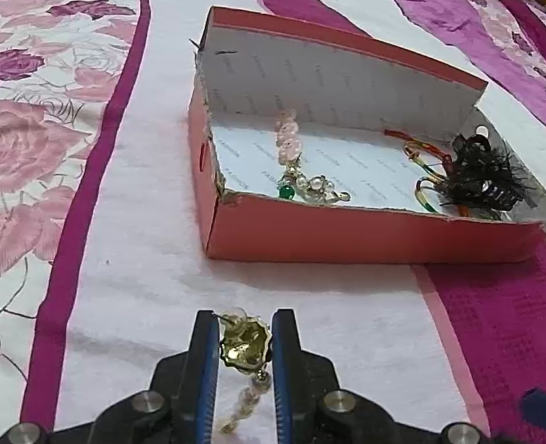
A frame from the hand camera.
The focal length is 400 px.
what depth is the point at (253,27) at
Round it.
Roughly 11 in
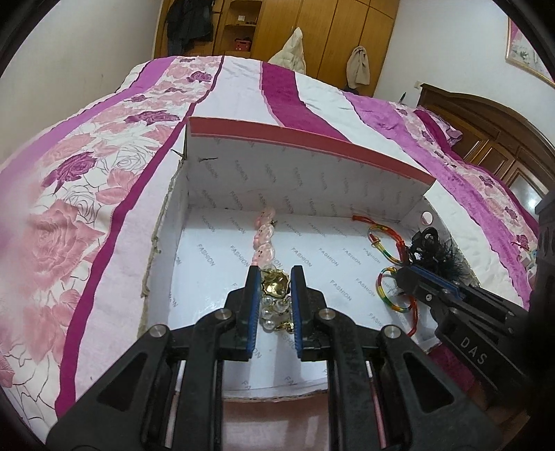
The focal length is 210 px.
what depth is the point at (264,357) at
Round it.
Roughly 4 in
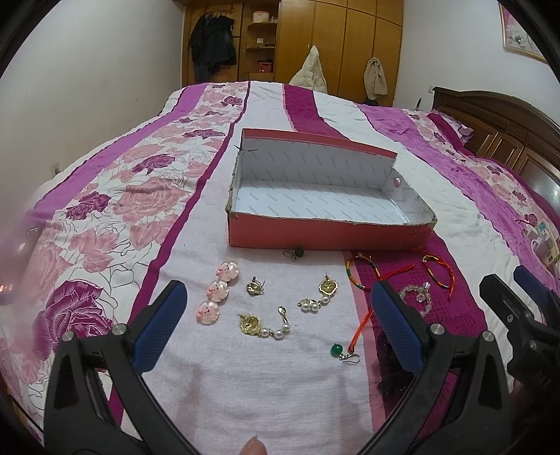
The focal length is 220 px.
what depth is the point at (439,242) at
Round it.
Roughly 10 in
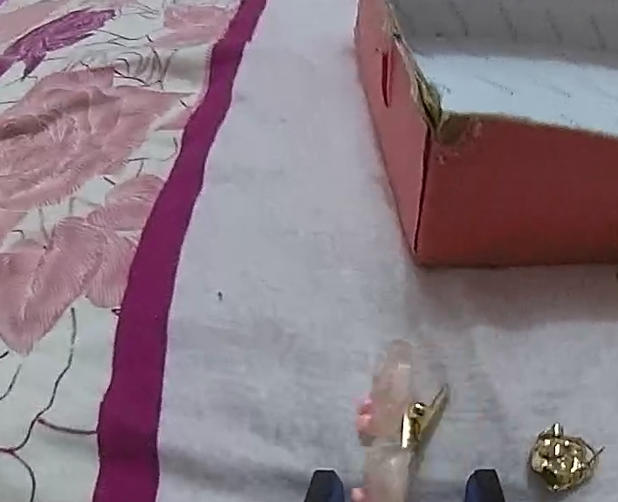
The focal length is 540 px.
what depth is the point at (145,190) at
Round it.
Roughly 7 in
